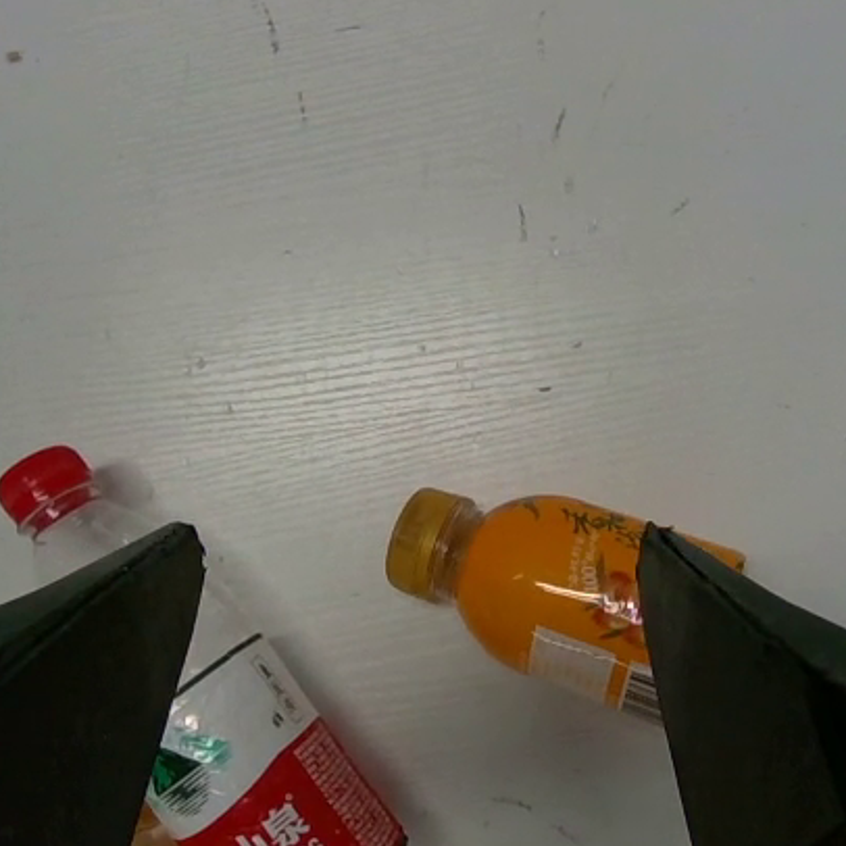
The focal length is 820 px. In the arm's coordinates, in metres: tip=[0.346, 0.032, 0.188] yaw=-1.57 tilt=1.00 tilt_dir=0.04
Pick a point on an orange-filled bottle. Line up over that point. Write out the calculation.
Orange-filled bottle: at (538, 571)
Going straight down, the gripper lands at: (458, 543)
Offset right in the image ≈ 0.028 m
Offset up in the image ≈ -0.008 m
Image right, in the arm's axes = (cos(yaw), sin(yaw)) = (cos(-1.57), sin(-1.57)) = (0.001, -1.000)
Image up, in the arm's axes = (-sin(yaw), cos(yaw)) = (1.000, 0.001)
Move = offset right × image right + offset up × image up = 0.028 × (0.001, -1.000) + (-0.008) × (1.000, 0.001) = (-0.008, -0.028) m
Goal = tip + move = (0.346, 0.032) + (-0.008, -0.028) = (0.338, 0.004) m
Distance to move = √((-0.008)² + (-0.028)²) = 0.029 m
Lined up before moving (within 0.02 m)? 0.029 ≥ 0.02, so no
